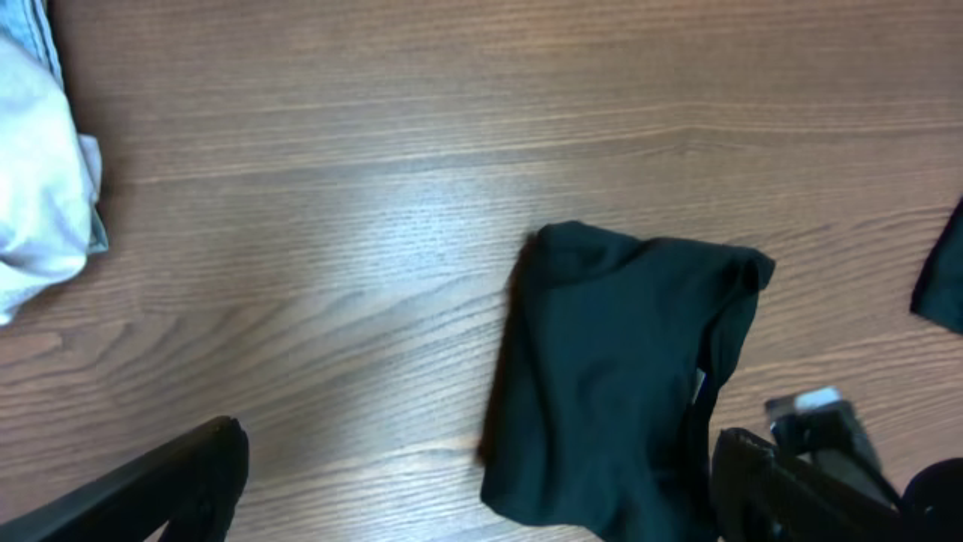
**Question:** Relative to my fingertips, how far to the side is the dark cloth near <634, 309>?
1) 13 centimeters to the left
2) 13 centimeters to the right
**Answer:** 2) 13 centimeters to the right

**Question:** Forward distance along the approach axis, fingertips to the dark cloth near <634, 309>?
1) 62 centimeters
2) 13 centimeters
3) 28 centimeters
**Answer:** 3) 28 centimeters

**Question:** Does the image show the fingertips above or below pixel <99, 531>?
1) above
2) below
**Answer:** 1) above

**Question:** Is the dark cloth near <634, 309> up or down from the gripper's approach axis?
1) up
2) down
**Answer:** 2) down

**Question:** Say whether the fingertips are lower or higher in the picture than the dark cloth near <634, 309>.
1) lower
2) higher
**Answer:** 1) lower

